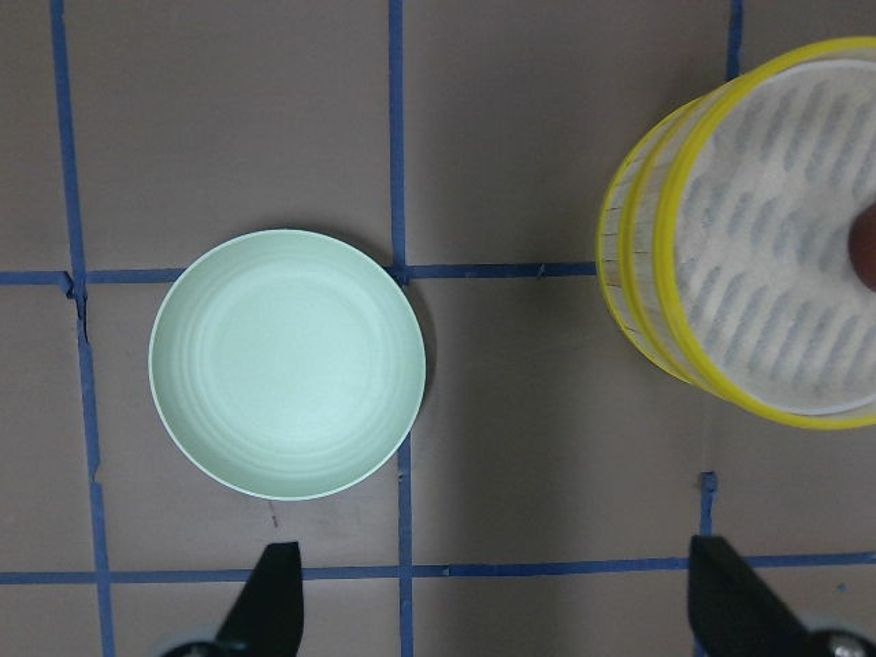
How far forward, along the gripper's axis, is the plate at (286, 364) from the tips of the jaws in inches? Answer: roughly 13.0 inches
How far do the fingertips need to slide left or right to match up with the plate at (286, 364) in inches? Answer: 5.3 inches left
